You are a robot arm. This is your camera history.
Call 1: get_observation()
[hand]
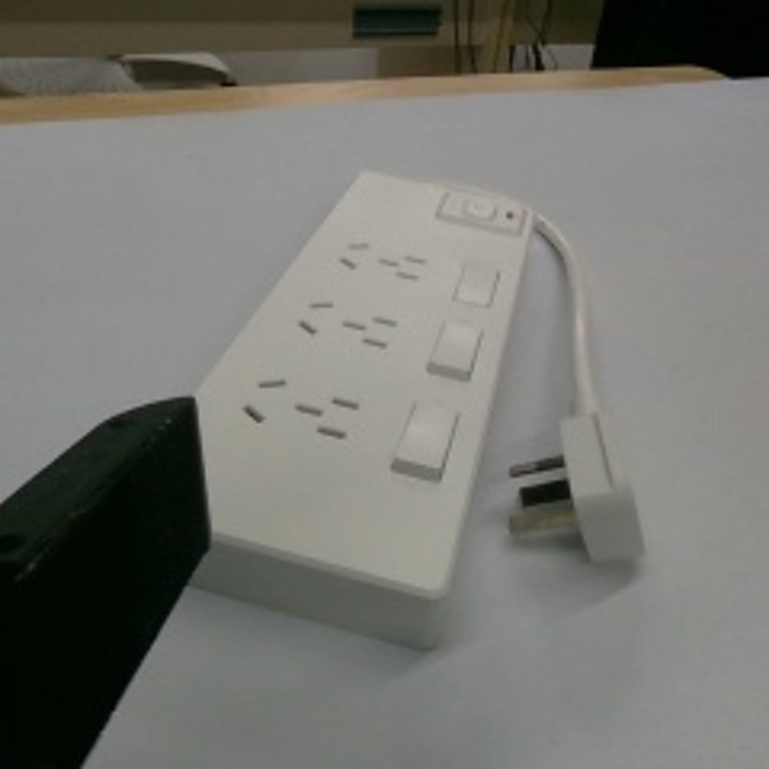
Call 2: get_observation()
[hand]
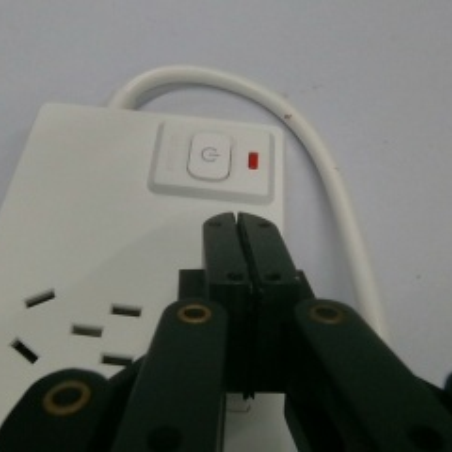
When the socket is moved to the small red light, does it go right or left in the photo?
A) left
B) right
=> B
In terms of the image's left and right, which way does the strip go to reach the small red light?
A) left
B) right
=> B
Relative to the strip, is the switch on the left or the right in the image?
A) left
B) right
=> B
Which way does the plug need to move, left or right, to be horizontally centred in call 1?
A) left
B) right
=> A
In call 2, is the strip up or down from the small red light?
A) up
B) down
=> B
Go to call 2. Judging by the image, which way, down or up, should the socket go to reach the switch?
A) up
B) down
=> A
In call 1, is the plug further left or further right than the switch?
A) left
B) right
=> B
